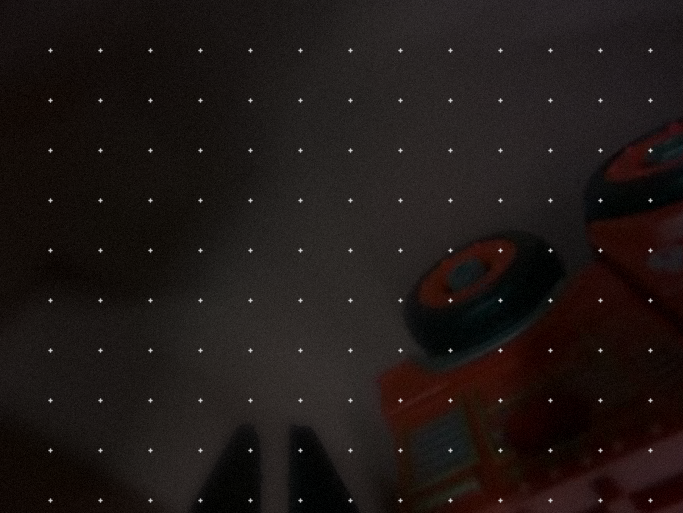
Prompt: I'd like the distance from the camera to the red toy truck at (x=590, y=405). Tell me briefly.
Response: Somewhere near 7.6cm.

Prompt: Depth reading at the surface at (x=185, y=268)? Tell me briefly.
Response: 14.0cm.

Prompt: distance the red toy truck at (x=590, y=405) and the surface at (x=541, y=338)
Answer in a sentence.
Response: That's roughly 1.6cm.

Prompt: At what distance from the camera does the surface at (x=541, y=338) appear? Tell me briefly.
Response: Close to 9.1cm.

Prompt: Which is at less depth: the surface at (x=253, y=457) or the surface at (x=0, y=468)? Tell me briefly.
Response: The surface at (x=253, y=457), I think.

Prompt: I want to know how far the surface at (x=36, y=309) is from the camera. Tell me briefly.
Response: Roughly 15.0cm.

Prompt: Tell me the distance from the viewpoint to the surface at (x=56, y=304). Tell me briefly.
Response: About 14.9cm.

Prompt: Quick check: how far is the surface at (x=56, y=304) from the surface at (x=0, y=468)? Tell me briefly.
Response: approx 7.0cm

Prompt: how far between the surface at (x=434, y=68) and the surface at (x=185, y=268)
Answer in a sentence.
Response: I'd say 8.3cm.

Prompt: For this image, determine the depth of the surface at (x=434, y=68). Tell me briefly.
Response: About 12.0cm.

